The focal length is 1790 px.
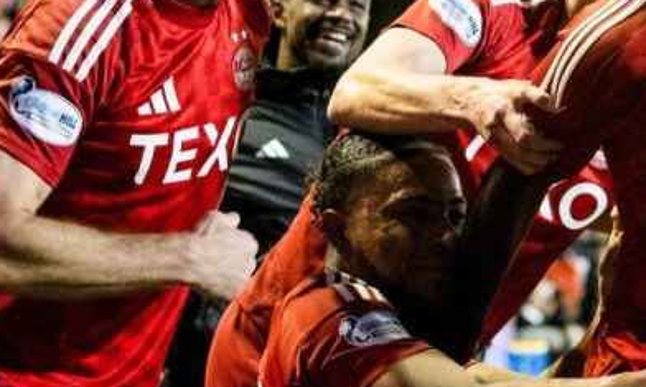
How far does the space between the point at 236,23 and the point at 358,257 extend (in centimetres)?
93

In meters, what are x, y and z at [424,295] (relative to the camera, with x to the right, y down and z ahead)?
(0.20, 0.21, 3.60)

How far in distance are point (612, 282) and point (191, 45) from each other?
43.5 inches

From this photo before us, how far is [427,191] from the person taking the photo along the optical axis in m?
3.55

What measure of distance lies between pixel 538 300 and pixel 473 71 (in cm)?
1552

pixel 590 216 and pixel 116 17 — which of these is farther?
pixel 590 216

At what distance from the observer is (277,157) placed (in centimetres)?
560

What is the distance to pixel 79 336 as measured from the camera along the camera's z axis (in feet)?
13.3

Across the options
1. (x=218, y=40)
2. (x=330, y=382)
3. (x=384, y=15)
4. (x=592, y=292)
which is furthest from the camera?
(x=384, y=15)

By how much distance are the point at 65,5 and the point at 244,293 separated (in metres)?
0.84

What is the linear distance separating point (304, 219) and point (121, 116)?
1.95ft

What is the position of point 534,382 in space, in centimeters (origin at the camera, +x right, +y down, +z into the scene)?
(40, 36, 342)

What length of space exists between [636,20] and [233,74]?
112cm

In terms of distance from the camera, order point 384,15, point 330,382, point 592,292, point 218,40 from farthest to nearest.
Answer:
point 384,15 > point 592,292 > point 218,40 > point 330,382

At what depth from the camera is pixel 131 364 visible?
421 centimetres

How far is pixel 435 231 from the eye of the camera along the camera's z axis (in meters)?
3.56

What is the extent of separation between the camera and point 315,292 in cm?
351

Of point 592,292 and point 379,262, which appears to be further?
point 592,292

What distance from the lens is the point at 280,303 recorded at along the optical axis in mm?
3637

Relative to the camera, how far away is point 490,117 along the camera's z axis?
11.4 feet

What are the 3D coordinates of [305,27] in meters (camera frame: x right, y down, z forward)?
(-0.05, -0.52, 5.66)

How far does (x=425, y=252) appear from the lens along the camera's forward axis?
356 cm
